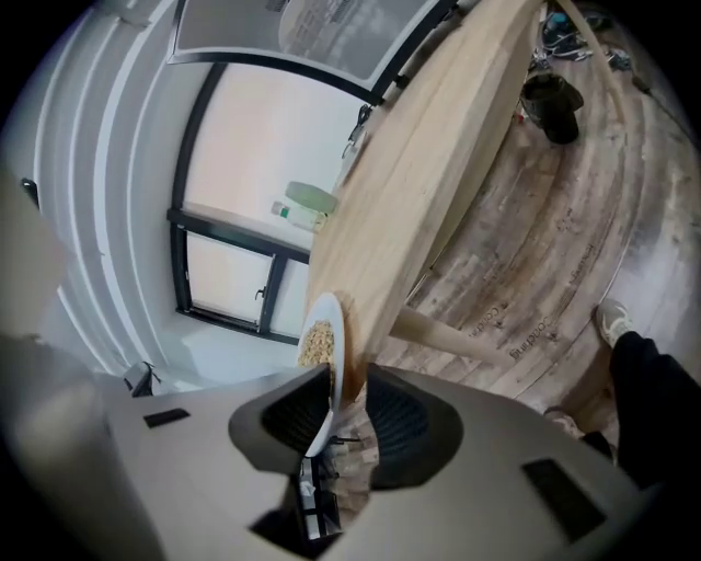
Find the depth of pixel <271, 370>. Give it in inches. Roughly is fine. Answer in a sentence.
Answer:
Pixel <271, 370> lies at roughly 53 inches from the camera.
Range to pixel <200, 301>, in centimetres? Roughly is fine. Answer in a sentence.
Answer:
In this image, the depth of pixel <200, 301> is roughly 119 centimetres.
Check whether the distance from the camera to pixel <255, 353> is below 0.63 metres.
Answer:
No
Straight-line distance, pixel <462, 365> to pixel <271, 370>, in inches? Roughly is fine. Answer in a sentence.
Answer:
Taking depth into account, pixel <462, 365> and pixel <271, 370> are 59 inches apart.
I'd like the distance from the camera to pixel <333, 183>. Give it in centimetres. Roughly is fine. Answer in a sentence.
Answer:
In camera coordinates, pixel <333, 183> has a depth of 93 centimetres.
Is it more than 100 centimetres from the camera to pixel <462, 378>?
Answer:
No
